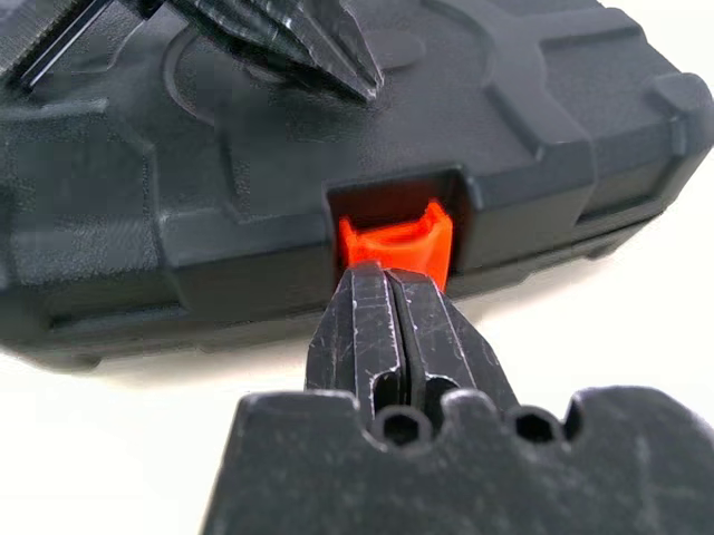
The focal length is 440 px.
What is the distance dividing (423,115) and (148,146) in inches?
2.91

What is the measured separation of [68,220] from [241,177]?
4.1cm

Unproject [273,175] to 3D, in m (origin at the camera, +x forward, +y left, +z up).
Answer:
(0.111, 0.020, 0.023)

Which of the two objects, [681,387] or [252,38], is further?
[681,387]

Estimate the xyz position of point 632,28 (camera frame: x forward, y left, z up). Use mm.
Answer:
(147, -92, 79)

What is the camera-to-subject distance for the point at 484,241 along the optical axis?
121 millimetres

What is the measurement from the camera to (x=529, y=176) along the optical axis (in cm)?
11.3

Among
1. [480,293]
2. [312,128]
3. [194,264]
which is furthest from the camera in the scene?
[480,293]

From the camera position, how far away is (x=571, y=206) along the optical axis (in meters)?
0.121

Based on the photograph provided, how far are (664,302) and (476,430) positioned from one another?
0.141 meters

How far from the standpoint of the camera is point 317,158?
0.114 meters

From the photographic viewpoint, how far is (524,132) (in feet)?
0.388

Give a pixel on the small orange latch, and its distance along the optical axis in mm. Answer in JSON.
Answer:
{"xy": [395, 240], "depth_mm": 116}

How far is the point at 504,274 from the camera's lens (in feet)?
0.464

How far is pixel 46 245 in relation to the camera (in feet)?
0.326

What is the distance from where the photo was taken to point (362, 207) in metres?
0.114

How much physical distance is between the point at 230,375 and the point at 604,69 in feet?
0.488
